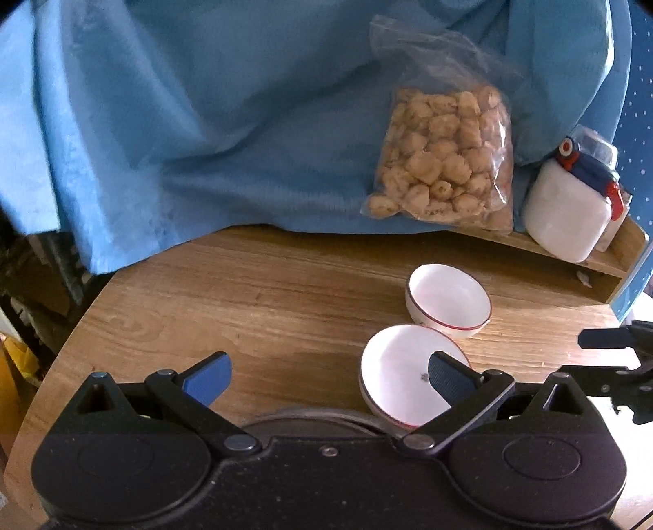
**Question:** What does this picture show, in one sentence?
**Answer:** A black gripper is positioned over a wooden surface with two white bowls, a clear bag of round tan pieces and a white container near blue fabric.

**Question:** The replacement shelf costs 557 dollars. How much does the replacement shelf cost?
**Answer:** The replacement shelf costs 557 dollars.

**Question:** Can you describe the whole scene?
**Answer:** A wooden tabletop holds two white bowls with red rims, placed close together. Behind them, a clear plastic bag of tan, rounded pieces and a white container with a clear lid sit on a low wooden shelf against blue fabric. Black gripper parts fill the bottom of the view.

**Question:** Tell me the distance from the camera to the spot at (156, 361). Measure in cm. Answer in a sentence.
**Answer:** From the look of it, the spot at (156, 361) is 21.5 centimeters from the camera.

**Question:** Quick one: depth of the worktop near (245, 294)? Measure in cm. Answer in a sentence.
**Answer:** From where the picture was taken, the worktop near (245, 294) is about 28.7 centimeters away.

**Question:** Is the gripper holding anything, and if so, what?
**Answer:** The gripper does not appear to be holding anything.

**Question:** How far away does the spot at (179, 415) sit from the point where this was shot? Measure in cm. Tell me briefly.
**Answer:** The camera depth at the spot at (179, 415) is 6.6 centimeters.

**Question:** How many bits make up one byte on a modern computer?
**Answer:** Eight bits

